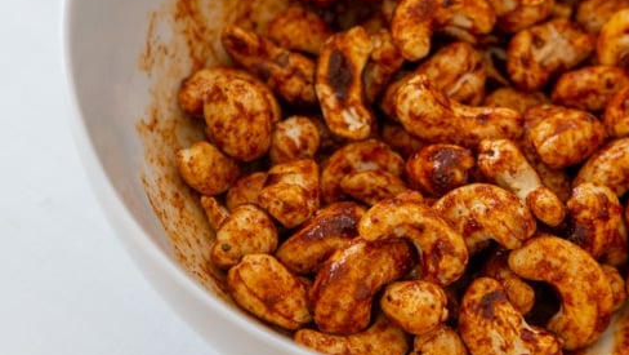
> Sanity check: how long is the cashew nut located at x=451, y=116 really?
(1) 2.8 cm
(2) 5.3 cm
(1) 2.8 cm
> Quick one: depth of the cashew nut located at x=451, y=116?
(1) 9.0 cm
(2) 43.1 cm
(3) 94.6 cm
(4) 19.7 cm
(2) 43.1 cm
